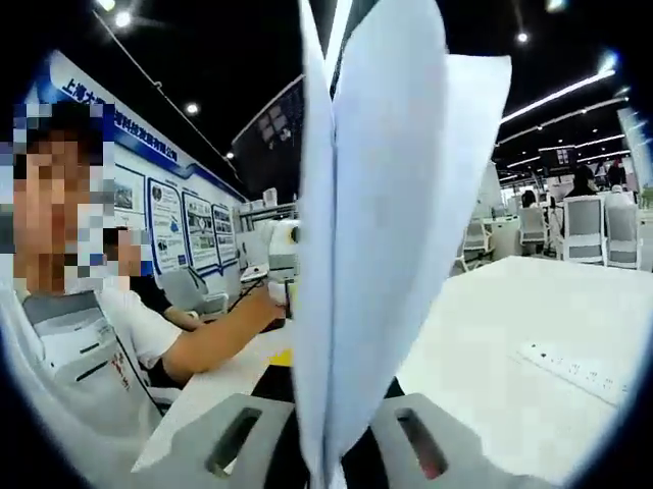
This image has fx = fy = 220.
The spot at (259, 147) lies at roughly 88.9 centimeters from the camera.
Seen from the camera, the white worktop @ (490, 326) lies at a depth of 31.6 centimeters.
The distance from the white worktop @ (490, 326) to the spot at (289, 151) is 87.8 centimeters.
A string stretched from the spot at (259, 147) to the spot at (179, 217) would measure 199.9 centimeters.
